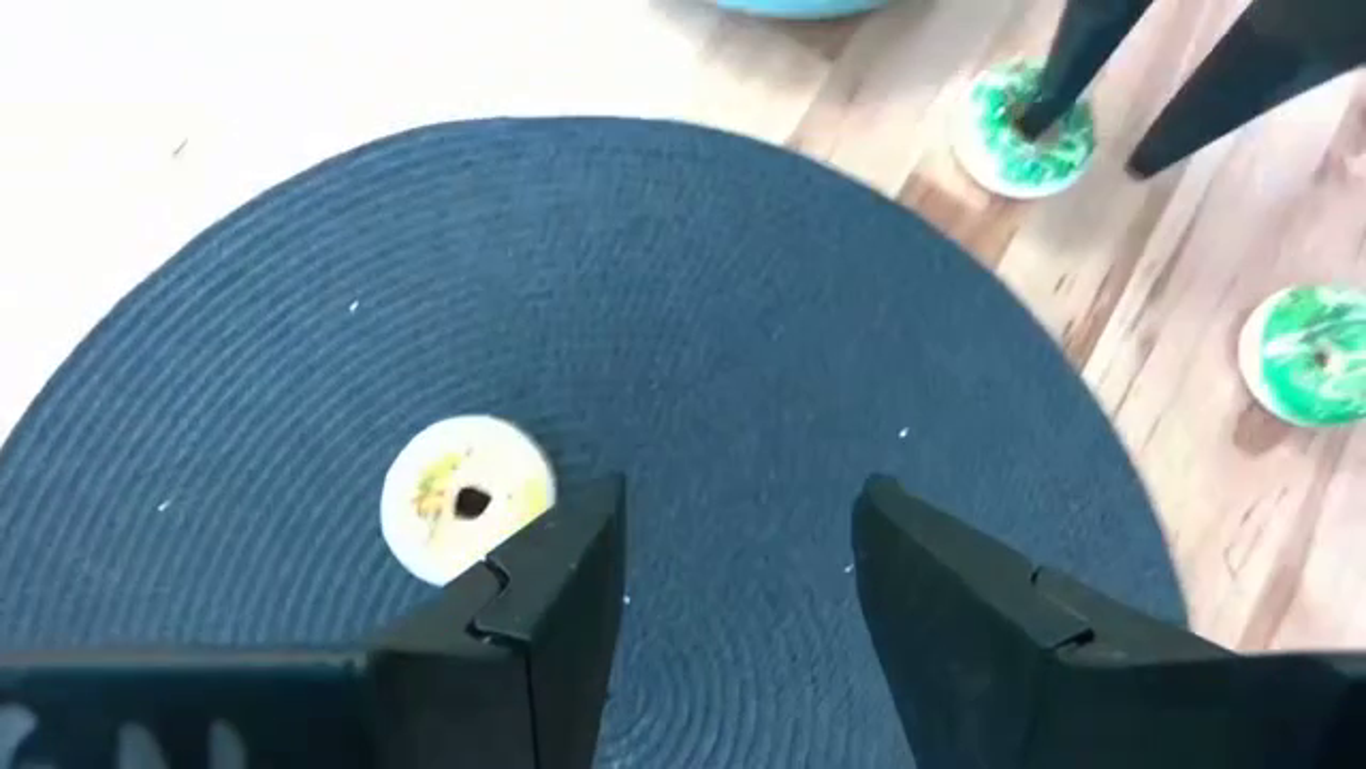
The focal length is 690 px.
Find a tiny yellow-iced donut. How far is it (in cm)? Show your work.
Pixel: (472, 479)
Edges: (387, 542), (528, 438)
Span in the image = sqrt((528 - 387)^2 + (542 - 438)^2) = 175 px
True span: about 5.0 cm
Depth = focal length * true span / span in the image = 690 * 5.0 / 175 = 19.7 cm
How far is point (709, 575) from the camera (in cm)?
22.1
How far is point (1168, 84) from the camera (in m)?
0.265
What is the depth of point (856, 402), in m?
0.233
